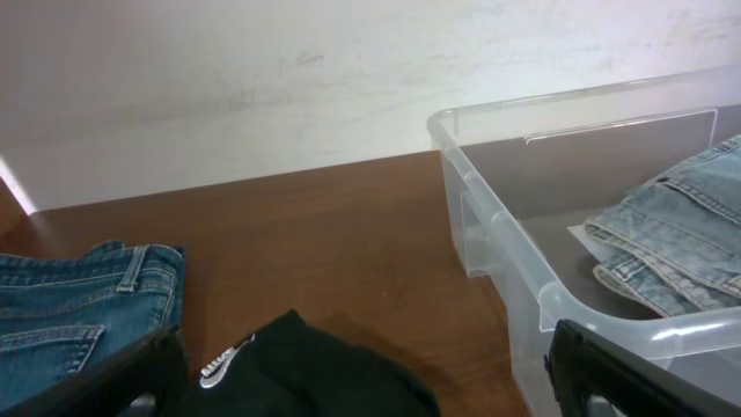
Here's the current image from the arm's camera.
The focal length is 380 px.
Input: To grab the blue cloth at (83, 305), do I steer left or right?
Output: left
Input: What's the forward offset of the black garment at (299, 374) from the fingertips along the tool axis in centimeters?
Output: 9.7
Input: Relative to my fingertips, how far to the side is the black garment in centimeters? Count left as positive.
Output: 4.6
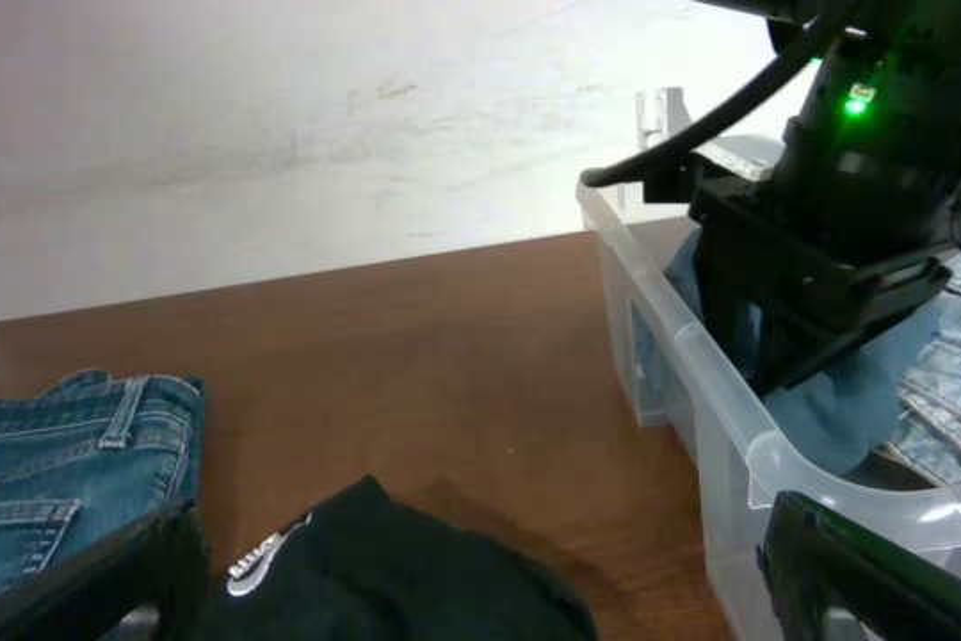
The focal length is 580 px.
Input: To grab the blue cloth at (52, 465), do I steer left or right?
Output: left
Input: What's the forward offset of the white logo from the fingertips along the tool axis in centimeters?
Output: 9.4
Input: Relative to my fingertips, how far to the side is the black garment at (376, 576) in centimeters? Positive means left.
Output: 4.7
